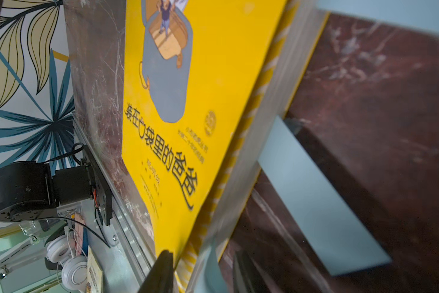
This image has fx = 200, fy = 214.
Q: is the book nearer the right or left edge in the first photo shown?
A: left
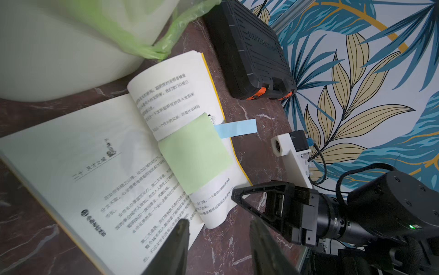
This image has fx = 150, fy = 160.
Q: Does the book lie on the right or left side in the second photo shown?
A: left
